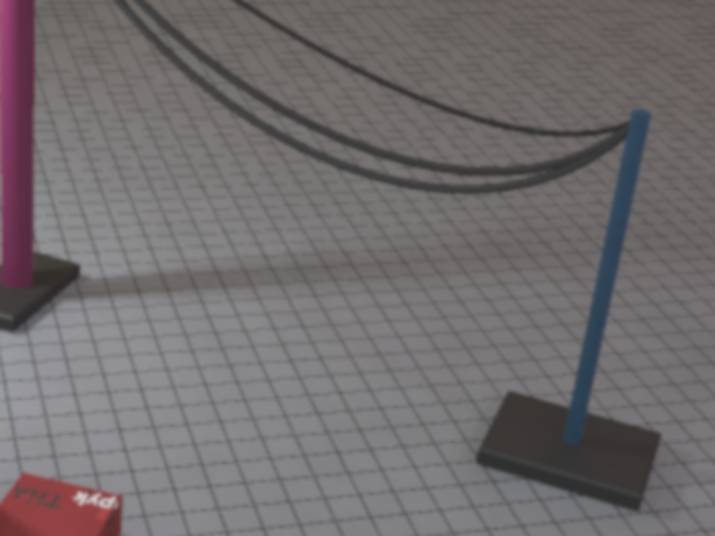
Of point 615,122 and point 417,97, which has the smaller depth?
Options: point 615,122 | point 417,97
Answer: point 417,97
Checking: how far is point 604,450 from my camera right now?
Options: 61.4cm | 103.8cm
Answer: 103.8cm
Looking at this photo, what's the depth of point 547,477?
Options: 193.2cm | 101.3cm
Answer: 101.3cm
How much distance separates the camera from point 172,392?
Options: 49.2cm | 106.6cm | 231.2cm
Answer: 106.6cm
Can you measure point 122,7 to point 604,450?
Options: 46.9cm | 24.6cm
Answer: 46.9cm
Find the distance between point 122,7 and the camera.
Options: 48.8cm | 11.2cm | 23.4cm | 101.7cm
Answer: 101.7cm
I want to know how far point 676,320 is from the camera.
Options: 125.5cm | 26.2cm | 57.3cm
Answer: 125.5cm
